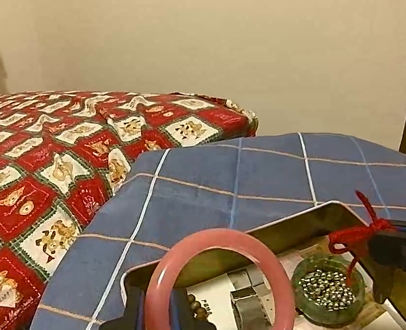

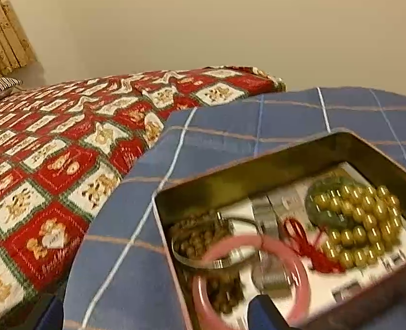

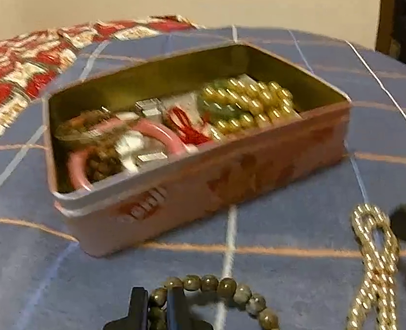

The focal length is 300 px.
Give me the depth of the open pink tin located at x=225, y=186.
~6.7 in
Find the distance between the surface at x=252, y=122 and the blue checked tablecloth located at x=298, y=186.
~2.4 in
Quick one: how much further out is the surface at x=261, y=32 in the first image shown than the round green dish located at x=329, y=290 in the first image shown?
~42.8 in
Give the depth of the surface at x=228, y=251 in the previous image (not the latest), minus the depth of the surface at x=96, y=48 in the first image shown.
-62.7 in
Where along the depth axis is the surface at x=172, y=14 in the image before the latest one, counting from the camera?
~62.8 in
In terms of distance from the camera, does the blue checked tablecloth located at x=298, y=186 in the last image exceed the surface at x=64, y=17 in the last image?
no
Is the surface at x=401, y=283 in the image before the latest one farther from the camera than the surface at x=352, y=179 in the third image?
no
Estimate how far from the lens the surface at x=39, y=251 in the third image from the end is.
~10.9 in
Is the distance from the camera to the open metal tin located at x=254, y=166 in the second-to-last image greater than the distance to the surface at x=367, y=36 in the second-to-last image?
no
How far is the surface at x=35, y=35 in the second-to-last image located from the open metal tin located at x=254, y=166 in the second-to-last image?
~93.1 in
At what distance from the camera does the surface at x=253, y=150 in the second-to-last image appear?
~13.9 in
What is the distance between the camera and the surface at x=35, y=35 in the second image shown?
~75.9 in
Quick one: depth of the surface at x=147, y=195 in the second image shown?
~12.1 in
